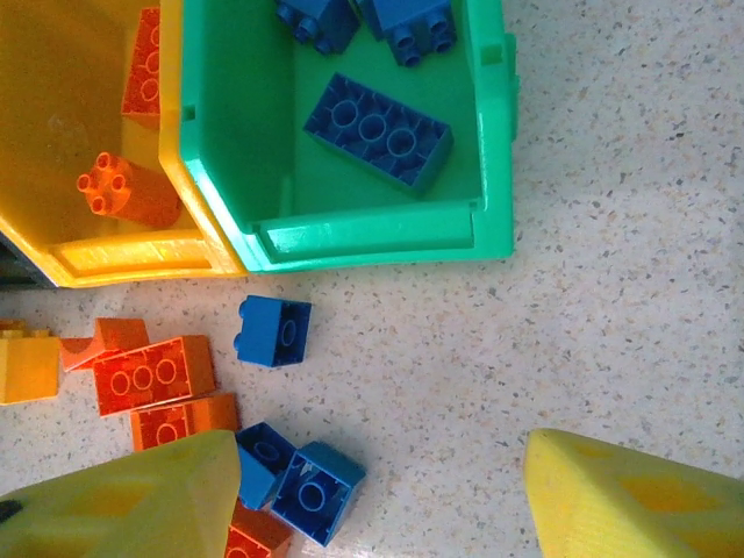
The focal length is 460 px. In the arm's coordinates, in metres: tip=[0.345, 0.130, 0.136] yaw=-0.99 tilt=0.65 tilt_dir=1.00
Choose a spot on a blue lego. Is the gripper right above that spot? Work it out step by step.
Blue lego: pixel (316, 494)
Where the gripper would land: (460, 390)
Gap right in the picture ≈ -0.065 m
Gap up in the picture ≈ -0.047 m
Picture right, in the arm's axes = (cos(yaw), sin(yaw)) = (cos(-0.99), sin(-0.99)) = (0.549, -0.836)
Picture up, in the arm's axes = (-sin(yaw), cos(yaw)) = (0.836, 0.549)
Move = gap right * picture right + gap up * picture up = -0.065 * (0.549, -0.836) + (-0.047) * (0.836, 0.549) = (-0.075, 0.029) m
Goal = tip + move = (0.345, 0.130) + (-0.075, 0.029) = (0.270, 0.159) m
Length of the move = sqrt((-0.075)^2 + 0.029^2) = 0.080 m
Lined up (within 0.02 m)? 0.080 >= 0.02, so no
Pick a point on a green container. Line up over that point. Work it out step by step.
Green container: pixel (295, 206)
Where the gripper would land: (460, 390)
Gap right in the picture ≈ -0.081 m
Gap up in the picture ≈ 0.094 m
Picture right, in the arm's axes = (cos(yaw), sin(yaw)) = (cos(-0.99), sin(-0.99)) = (0.549, -0.836)
Picture up, in the arm's axes = (-sin(yaw), cos(yaw)) = (0.836, 0.549)
Move = gap right * picture right + gap up * picture up = -0.081 * (0.549, -0.836) + 0.094 * (0.836, 0.549) = (0.034, 0.119) m
Goal = tip + move = (0.345, 0.130) + (0.034, 0.119) = (0.379, 0.249) m
Length of the move = sqrt(0.034^2 + 0.119^2) = 0.124 m
Lined up before moving (within 0.02 m)? 0.124 >= 0.02, so no
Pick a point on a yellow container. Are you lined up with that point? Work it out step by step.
Yellow container: pixel (65, 49)
Where the gripper would land: (460, 390)
Gap right in the picture ≈ -0.202 m
Gap up in the picture ≈ 0.184 m
Picture right, in the arm's axes = (cos(yaw), sin(yaw)) = (cos(-0.99), sin(-0.99)) = (0.549, -0.836)
Picture up, in the arm's axes = (-sin(yaw), cos(yaw)) = (0.836, 0.549)
Move = gap right * picture right + gap up * picture up = -0.202 * (0.549, -0.836) + 0.184 * (0.836, 0.549) = (0.043, 0.270) m
Goal = tip + move = (0.345, 0.130) + (0.043, 0.270) = (0.388, 0.400) m
Length of the move = sqrt(0.043^2 + 0.270^2) = 0.273 m
Lined up (within 0.02 m)? 0.273 >= 0.02, so no
